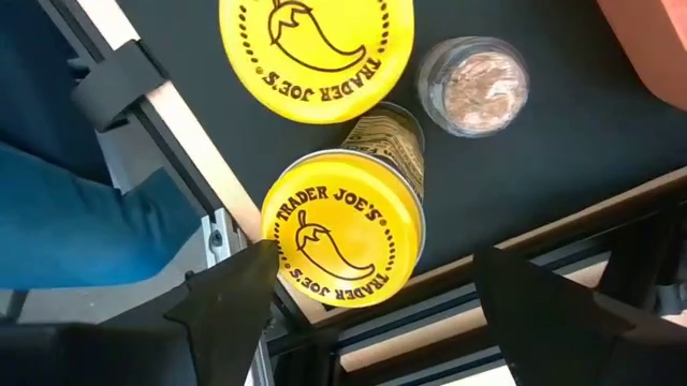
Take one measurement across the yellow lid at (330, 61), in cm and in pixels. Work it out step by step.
Real span: about 4.6 cm
Edge pixels: (231, 61), (406, 61)
Span in pixels = 406 - 231 = 175 px
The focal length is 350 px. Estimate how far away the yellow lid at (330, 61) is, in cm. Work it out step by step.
Distance = focal length * real span / span in pixels = 350 * 4.6 / 175 = 9.2 cm
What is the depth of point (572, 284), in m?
0.075
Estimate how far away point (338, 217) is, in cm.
10.1
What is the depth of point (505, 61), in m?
0.129
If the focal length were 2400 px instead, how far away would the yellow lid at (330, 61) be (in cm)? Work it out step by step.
Distance = focal length * real span / span in pixels = 2400 * 4.6 / 175 = 63.1 cm
